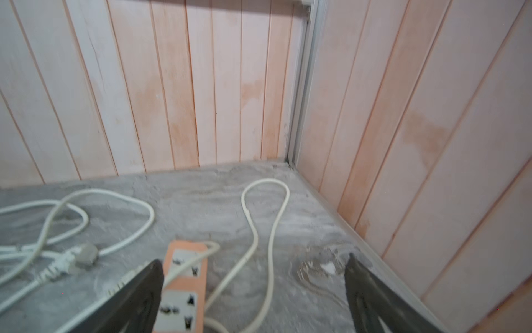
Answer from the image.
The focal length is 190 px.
* **the power strip at (184, 276) horizontal offset from tool tip:** left 0.077 meters
* **Hand cam up/down from the tool axis for the power strip at (184, 276):** down
